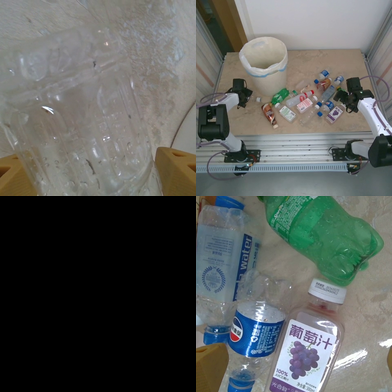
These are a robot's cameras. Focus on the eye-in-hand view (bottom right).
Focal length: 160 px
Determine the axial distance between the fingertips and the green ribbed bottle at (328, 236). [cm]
about 7cm
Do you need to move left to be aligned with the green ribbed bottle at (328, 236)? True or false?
false
